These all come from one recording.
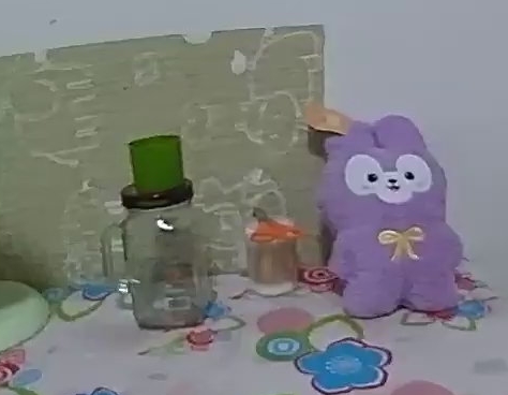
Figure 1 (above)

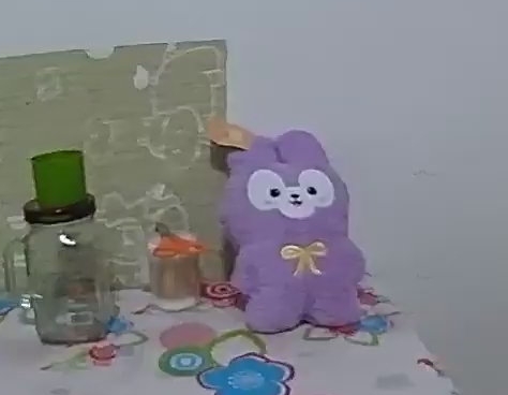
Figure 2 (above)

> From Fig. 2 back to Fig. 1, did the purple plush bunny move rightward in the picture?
Yes
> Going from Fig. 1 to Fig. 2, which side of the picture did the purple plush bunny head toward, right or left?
Left
